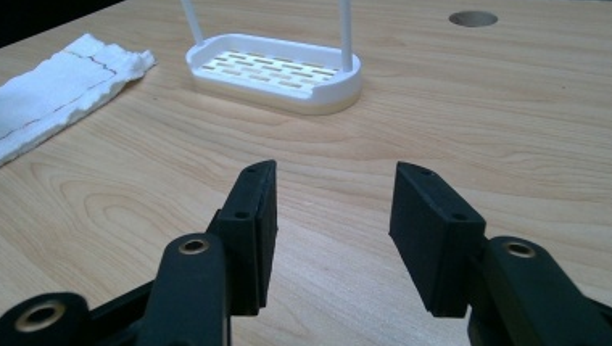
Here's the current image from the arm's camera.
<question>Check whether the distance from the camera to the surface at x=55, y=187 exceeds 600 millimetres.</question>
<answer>No</answer>
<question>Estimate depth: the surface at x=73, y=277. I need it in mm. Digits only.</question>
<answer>180</answer>
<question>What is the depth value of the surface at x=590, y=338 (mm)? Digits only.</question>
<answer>47</answer>
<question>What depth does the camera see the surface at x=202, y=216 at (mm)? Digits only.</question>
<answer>203</answer>
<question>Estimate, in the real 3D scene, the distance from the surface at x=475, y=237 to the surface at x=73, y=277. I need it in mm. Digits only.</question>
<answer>195</answer>
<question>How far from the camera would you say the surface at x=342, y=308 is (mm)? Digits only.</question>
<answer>152</answer>
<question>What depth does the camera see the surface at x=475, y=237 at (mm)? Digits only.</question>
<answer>71</answer>
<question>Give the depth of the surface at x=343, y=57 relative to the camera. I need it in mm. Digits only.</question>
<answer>256</answer>
